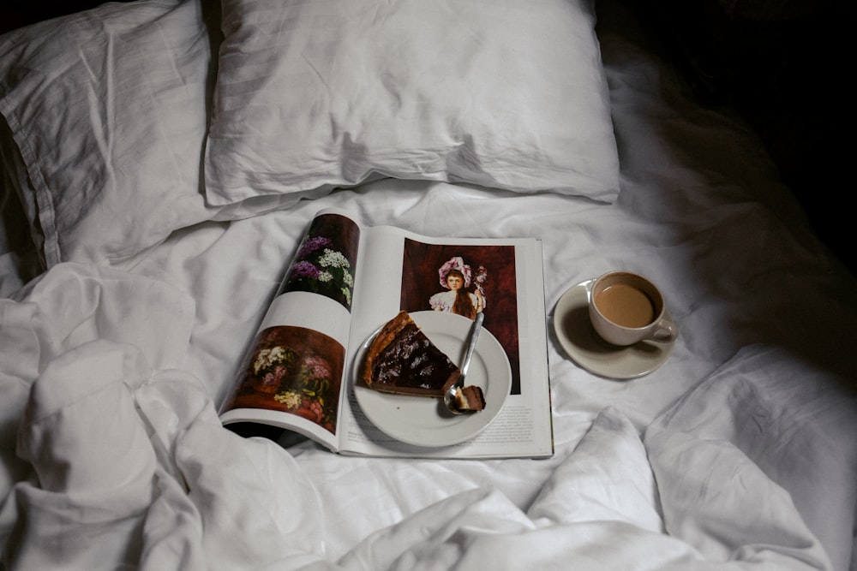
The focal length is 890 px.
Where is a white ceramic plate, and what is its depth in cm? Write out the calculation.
Pixel: (433, 410)
Endpoints: (380, 429), (501, 347)
Apparent size = √((501 - 380)² + (429 - 347)²) = 146 px
Actual size ≈ 17.4 cm
Distance from the camera = focal length × actual size / apparent size = 890 × 17.4 / 146 = 106.1 cm
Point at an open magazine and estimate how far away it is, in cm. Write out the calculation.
Pixel: (359, 306)
Endpoints: (246, 355), (544, 340)
Apparent size = √((544 - 246)² + (355 - 340)²) = 298 px
Actual size ≈ 37.0 cm
Distance from the camera = focal length × actual size / apparent size = 890 × 37.0 / 298 = 110.5 cm
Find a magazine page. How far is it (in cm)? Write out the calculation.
Pixel: (302, 340)
Endpoints: (272, 436), (342, 213)
Apparent size = √((342 - 272)² + (436 - 213)²) = 234 px
Actual size ≈ 28.2 cm
Distance from the camera = focal length × actual size / apparent size = 890 × 28.2 / 234 = 107.3 cm
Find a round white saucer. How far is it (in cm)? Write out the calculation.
Pixel: (599, 348)
Endpoints: (554, 311), (651, 371)
Apparent size = √((651 - 554)² + (371 - 311)²) = 114 px
Actual size ≈ 14.4 cm
Distance from the camera = focal length × actual size / apparent size = 890 × 14.4 / 114 = 112.4 cm
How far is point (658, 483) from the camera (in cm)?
97.6
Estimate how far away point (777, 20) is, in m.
1.389
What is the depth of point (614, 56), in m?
1.415
